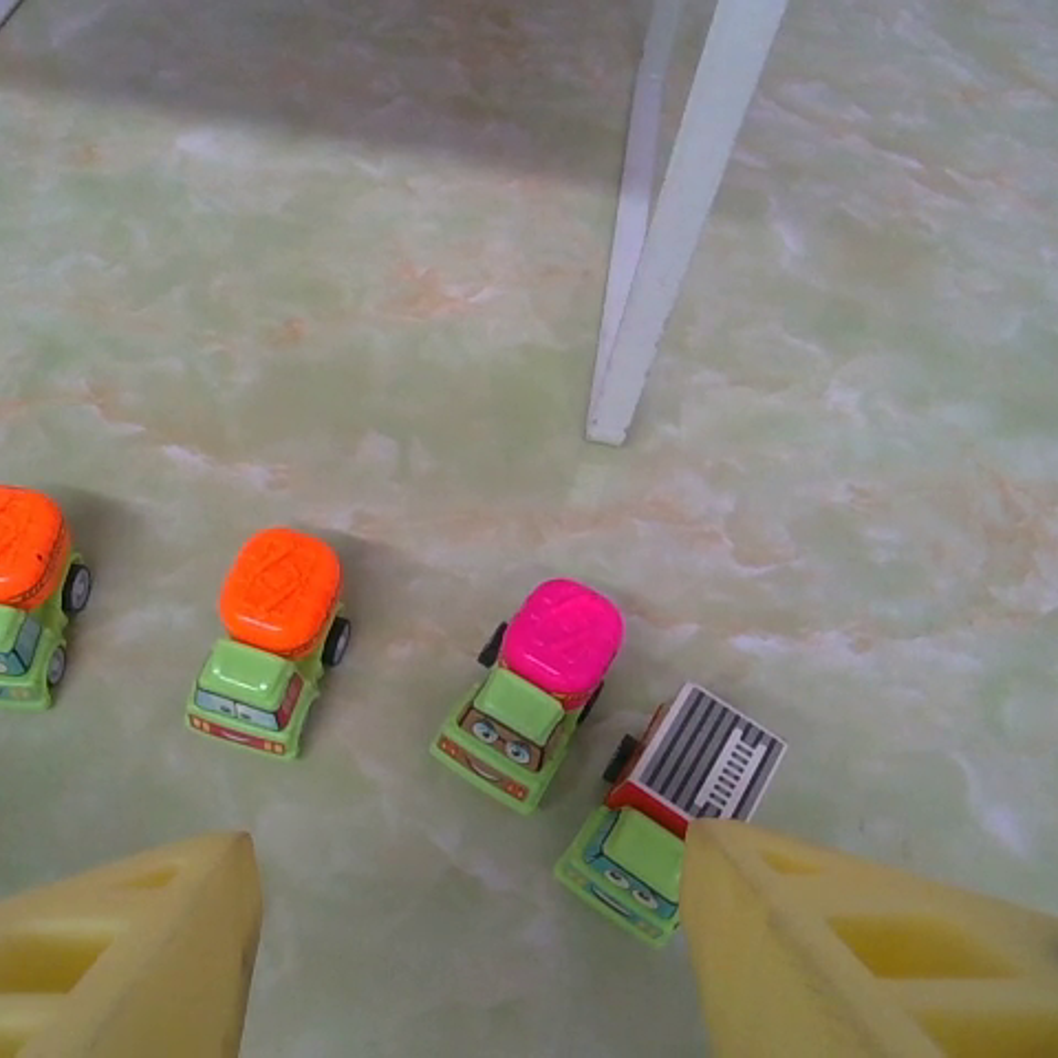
- When you look at this photo, can you tell me which of the two, the orange-topped car at (281, 605) or the white shelf leg at (737, 49), is positioned farther away from the camera that took it?
= orange-topped car
- What's the z-distance of the pink-topped car at (505, 737) from the camera (centimeters)?
= 19.8
- Next: overall length of the orange-topped car at (281, 605). (Unit: centimeters)
= 5.3
